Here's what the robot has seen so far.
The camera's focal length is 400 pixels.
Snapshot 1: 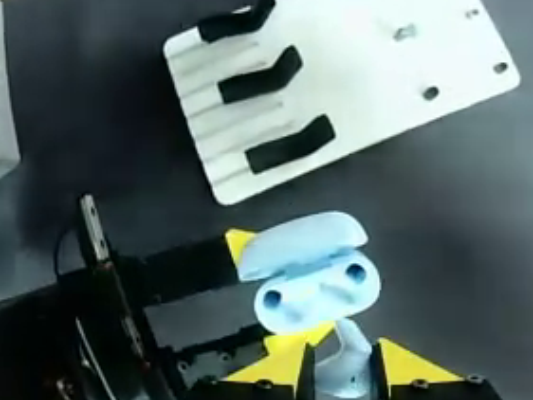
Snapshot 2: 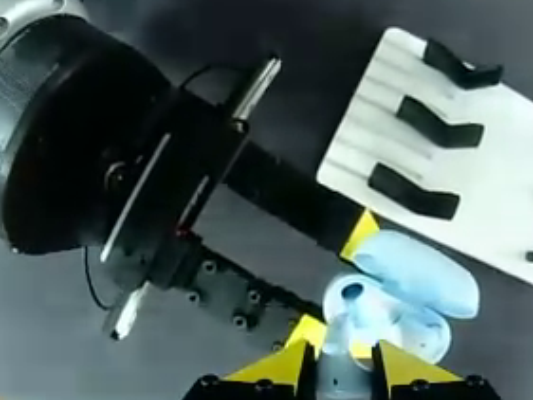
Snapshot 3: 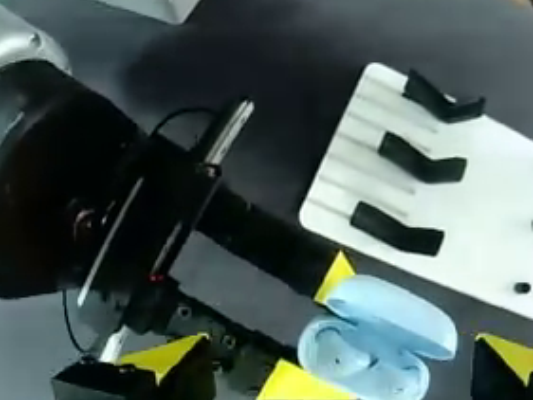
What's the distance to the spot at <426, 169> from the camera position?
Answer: ~11.6in
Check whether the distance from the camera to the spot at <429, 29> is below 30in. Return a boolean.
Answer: true
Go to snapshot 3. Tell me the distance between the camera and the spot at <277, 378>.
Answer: ~5.5in
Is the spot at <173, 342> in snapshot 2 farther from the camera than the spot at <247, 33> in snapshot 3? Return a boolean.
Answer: false
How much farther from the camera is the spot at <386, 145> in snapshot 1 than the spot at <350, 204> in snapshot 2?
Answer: 7.1in
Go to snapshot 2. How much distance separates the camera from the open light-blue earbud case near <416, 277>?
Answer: ~5.0in
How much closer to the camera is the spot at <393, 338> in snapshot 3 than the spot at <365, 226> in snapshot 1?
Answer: 7.6in
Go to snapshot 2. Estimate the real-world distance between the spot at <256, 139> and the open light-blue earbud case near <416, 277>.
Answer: ~8.7in
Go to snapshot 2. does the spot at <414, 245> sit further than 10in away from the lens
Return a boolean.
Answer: false
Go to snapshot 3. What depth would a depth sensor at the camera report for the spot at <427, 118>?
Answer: ~12.7in
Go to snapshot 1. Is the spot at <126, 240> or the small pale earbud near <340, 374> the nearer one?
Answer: the small pale earbud near <340, 374>
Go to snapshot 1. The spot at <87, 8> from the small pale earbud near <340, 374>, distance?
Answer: ~16.3in
